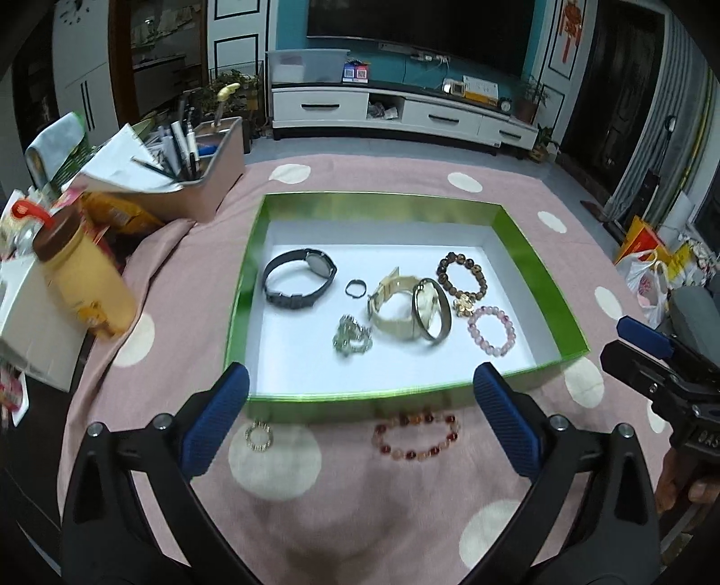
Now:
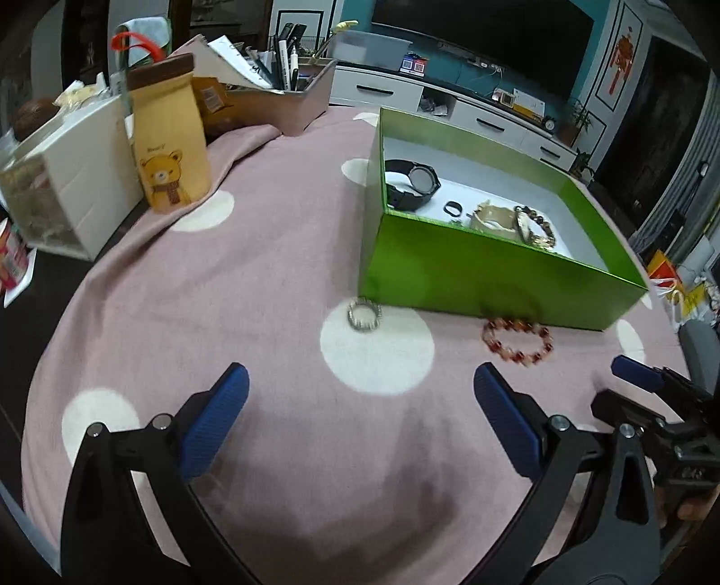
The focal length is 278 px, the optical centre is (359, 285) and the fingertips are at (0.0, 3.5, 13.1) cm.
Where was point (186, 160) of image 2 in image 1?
[105, 303]
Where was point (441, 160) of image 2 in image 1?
[345, 231]
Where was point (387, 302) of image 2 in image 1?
[279, 421]
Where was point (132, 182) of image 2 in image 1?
[75, 318]
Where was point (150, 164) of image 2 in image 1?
[80, 312]
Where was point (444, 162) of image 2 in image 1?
[350, 231]
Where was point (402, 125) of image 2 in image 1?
[291, 208]
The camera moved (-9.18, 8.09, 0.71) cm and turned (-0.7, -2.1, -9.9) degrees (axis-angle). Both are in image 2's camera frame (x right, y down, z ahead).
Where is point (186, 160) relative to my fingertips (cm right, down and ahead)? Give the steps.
Same point in image 1: (105, 303)
Lens distortion: too large to triangulate
Depth ≈ 18.5 cm
Right of the camera ≈ -14.8 cm
Down from the camera ≈ -10.7 cm
From the fingertips = (right, down, depth) − fingertips = (-14.8, -10.7, 18.5) − (0.0, 3.5, 13.1) = (-14.8, -14.2, 5.4) cm
Between the fingers? no
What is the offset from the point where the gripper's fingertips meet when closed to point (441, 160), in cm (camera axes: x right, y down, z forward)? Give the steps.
Same point in image 1: (345, 231)
Lens distortion: too large to triangulate
Depth ≈ 29.5 cm
Right of the camera ≈ 9.7 cm
Down from the camera ≈ -14.8 cm
From the fingertips = (right, down, depth) − fingertips = (9.7, -14.8, 29.5) − (0.0, 3.5, 13.1) = (9.7, -18.3, 16.4) cm
Between the fingers? no
